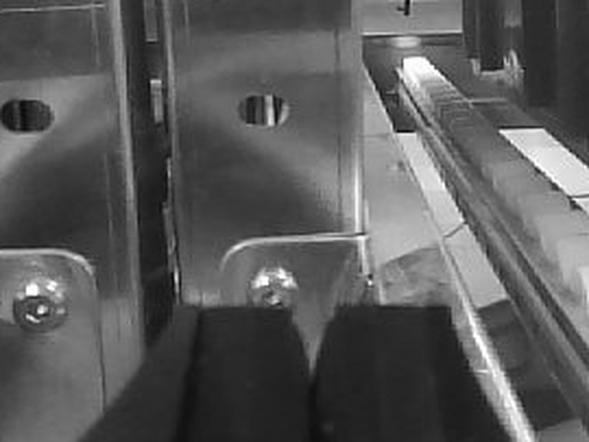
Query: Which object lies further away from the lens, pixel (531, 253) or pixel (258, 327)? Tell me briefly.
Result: Pixel (531, 253) is further away.
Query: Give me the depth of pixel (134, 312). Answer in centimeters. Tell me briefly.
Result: About 28.4 centimetres from the camera.
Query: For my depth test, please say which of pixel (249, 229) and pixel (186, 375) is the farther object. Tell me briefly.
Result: That's pixel (249, 229).
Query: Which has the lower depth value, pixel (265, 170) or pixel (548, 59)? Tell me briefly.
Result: Pretty sure it's pixel (265, 170).
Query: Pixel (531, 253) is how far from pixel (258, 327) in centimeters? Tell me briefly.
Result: Close to 37.7 centimetres.
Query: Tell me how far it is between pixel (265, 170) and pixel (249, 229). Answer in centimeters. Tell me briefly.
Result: 1.7 centimetres
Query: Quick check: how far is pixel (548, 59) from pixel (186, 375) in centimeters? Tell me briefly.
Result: Close to 50.9 centimetres.
